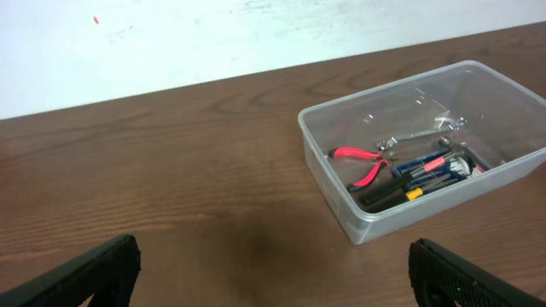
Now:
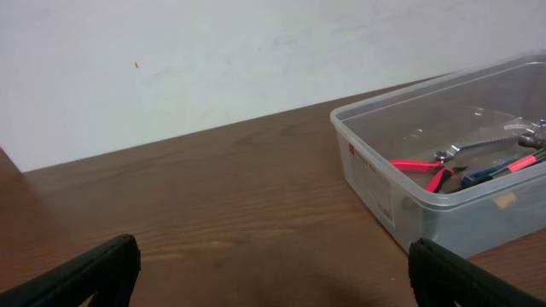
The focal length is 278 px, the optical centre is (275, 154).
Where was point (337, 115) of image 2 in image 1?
[303, 116]
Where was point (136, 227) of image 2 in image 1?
[125, 197]
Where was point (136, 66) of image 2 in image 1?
[97, 21]
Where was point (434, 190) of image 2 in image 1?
[371, 179]
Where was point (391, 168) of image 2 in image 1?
[339, 185]
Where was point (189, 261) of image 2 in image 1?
[180, 231]
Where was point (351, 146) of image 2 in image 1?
[312, 150]
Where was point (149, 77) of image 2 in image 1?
[112, 33]
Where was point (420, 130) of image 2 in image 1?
[371, 117]
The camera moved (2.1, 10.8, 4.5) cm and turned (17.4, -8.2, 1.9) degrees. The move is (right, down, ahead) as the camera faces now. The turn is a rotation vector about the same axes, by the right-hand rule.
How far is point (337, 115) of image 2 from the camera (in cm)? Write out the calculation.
Same point in image 1: (303, 116)
Lens distortion: small
Corrected for the turn = (303, 116) rotated by (-17.4, 8.2, -1.9) degrees = (345, 200)
Parallax in y = 200 - 115 = 85 px
Pixels from centre = 200 - 154 = 46 px
Depth = (focal length * move down - pixels from centre * move ahead) / parallax = (278 * 10.8 - 46 * 4.5) / 85 = (3002.4 - 207) / 85 = 2795.4 / 85 = 32.9 cm
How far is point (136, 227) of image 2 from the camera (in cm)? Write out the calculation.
Same point in image 1: (125, 197)
Lens distortion: small
Corrected for the turn = (125, 197) rotated by (-17.4, 8.2, -1.9) degrees = (164, 289)
Parallax in y = 289 - 227 = 62 px
Pixels from centre = 289 - 154 = 135 px
Depth = (focal length * move down - pixels from centre * move ahead) / parallax = (278 * 10.8 - 135 * 4.5) / 62 = (3002.4 - 607.5) / 62 = 2394.9 / 62 = 38.6 cm
